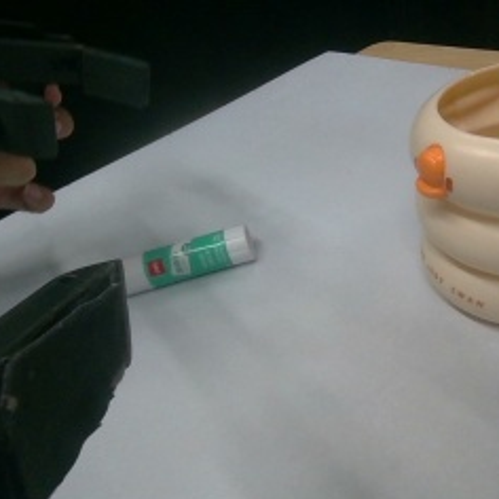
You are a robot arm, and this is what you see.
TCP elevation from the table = 4.5 inches
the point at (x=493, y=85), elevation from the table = 3.4 inches
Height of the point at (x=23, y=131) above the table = 5.6 inches
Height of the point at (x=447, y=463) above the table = 0.0 inches
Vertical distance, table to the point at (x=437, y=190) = 3.1 inches
